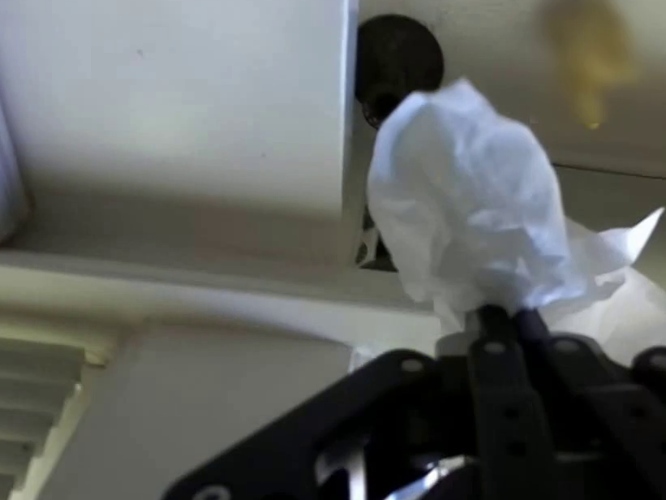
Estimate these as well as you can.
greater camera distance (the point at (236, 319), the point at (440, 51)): The point at (440, 51)
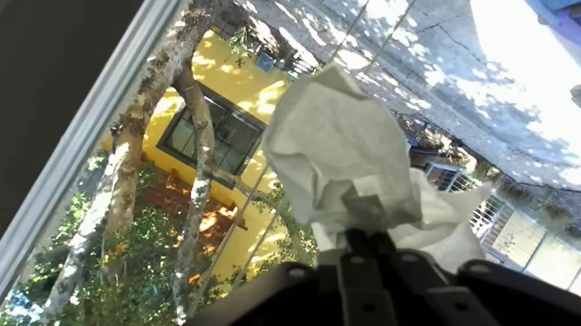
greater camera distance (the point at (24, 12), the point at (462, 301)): The point at (24, 12)
